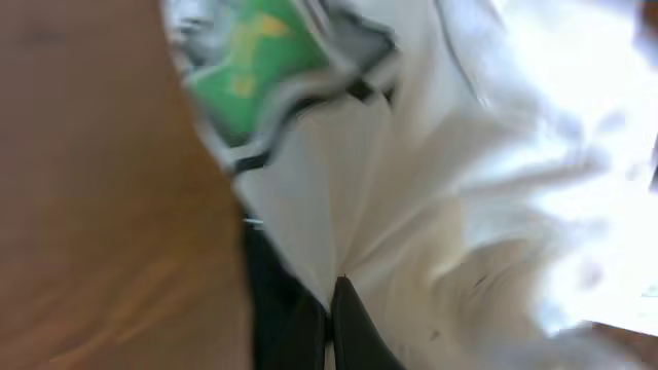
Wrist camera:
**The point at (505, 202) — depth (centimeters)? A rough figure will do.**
21 centimeters

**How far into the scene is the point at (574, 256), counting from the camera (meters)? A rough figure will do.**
0.20 meters

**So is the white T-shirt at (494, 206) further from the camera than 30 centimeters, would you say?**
No

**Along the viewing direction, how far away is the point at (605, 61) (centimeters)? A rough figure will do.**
21 centimeters

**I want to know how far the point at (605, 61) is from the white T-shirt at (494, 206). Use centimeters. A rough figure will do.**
11 centimeters

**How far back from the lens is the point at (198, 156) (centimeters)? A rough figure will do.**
25 centimeters

